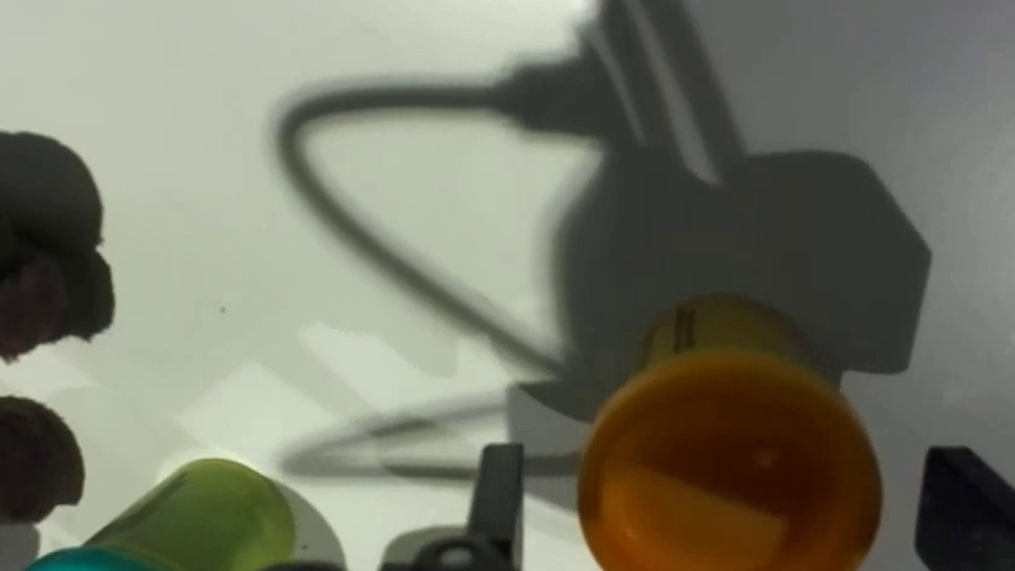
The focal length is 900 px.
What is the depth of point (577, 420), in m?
0.213
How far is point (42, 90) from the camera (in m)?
0.196
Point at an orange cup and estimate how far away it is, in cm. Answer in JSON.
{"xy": [727, 477], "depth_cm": 15.4}
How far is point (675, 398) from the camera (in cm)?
14.9
